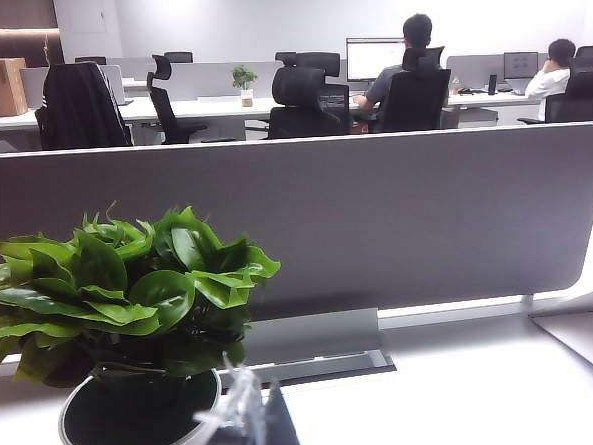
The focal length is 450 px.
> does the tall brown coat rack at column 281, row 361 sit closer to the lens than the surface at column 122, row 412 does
tall brown coat rack not found
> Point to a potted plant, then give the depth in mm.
column 128, row 285, 384 mm
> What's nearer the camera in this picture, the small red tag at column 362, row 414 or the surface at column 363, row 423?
small red tag not visible
